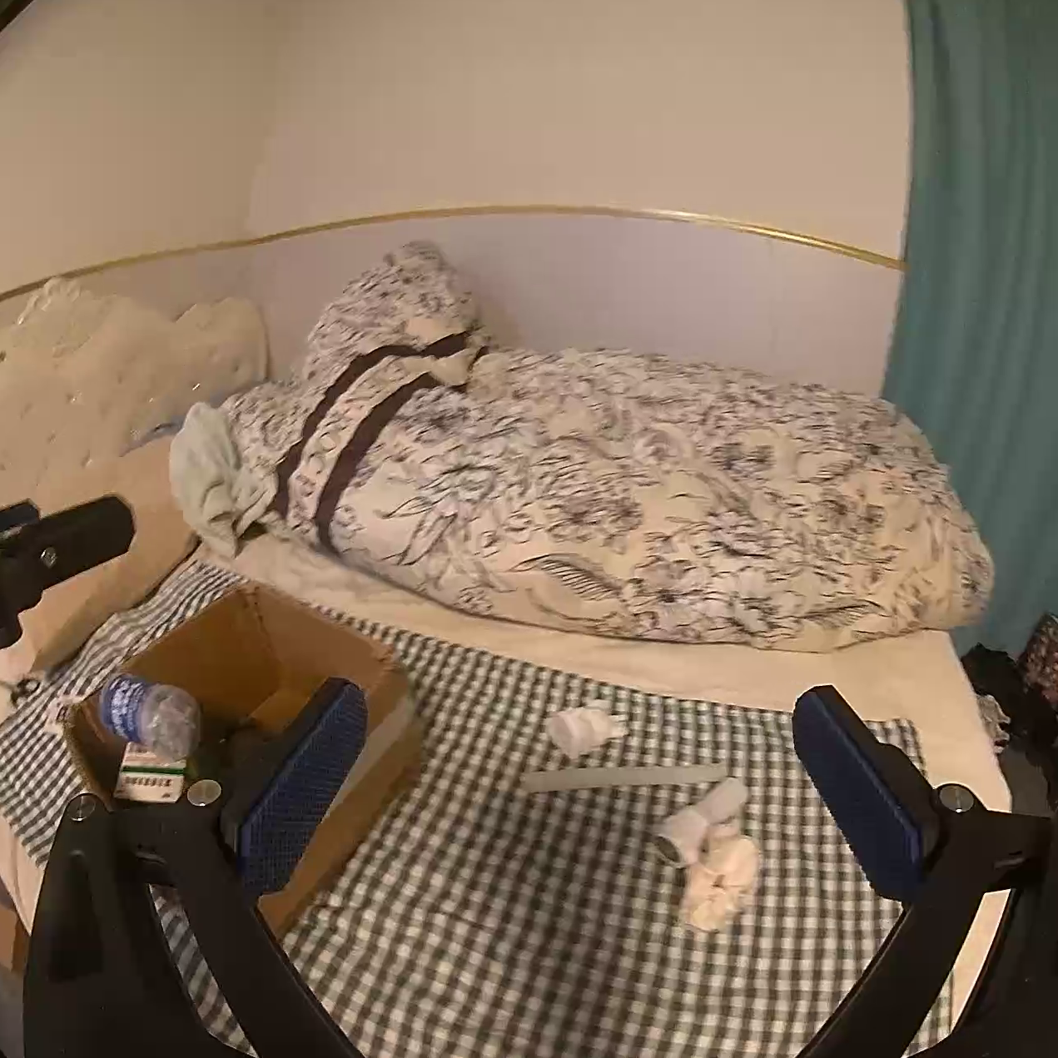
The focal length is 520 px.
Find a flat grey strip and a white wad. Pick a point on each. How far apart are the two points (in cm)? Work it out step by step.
Flat grey strip: at (625, 779), depth ~ 46.1 cm
White wad: at (583, 727), depth ~ 48.2 cm
Gap across the image ~ 6.3 cm
Depth gap = 48.2 - 46.1 = 2.1 cm
Distance = sqrt(gap across the image**2 + depth gap**2) = sqrt(6.3**2 + 2.1**2) = 6.6 cm
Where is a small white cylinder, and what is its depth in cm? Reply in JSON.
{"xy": [704, 815], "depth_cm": 39.2}
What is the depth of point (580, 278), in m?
1.175
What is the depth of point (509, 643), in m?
0.633
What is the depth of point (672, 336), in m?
1.182
